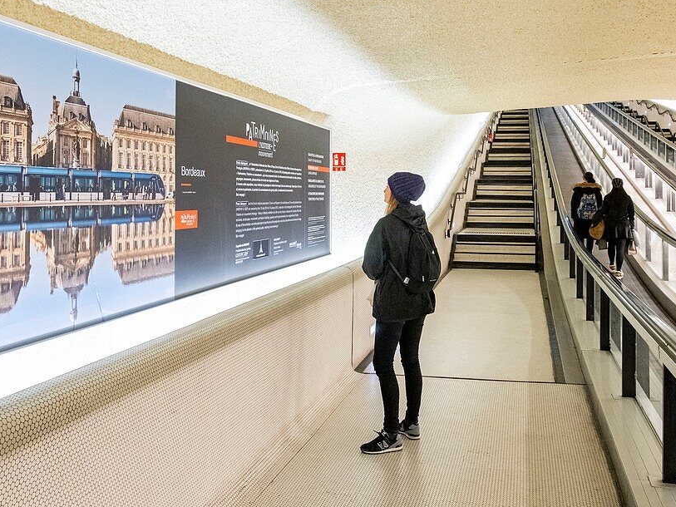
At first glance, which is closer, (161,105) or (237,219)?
(161,105)

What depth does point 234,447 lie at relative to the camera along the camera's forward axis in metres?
2.48

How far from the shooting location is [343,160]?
412 cm

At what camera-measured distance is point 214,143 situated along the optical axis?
2.49 m

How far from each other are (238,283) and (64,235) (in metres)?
1.15

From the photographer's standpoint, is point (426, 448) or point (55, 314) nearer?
point (55, 314)

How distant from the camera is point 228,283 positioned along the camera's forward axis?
2672 mm

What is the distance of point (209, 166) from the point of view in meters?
2.46

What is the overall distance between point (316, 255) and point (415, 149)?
3.54m

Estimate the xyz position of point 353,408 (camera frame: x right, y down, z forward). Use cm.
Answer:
(10, 103, 363)

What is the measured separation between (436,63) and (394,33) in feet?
2.65

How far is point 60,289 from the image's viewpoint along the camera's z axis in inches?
67.3

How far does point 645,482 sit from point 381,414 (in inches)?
63.4

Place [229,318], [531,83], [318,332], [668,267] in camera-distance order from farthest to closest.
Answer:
1. [668,267]
2. [531,83]
3. [318,332]
4. [229,318]

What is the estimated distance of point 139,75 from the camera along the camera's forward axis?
6.57ft

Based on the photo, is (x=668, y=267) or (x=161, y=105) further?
(x=668, y=267)

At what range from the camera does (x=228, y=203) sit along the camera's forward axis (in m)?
2.61

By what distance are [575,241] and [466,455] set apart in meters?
3.83

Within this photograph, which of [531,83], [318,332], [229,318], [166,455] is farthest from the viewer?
[531,83]

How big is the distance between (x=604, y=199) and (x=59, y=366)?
7.05 metres

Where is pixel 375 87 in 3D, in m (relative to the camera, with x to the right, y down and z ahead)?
(0.29, -1.30, 4.27)

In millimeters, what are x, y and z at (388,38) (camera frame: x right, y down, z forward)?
(292, -1243, 3162)

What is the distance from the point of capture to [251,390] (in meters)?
2.64
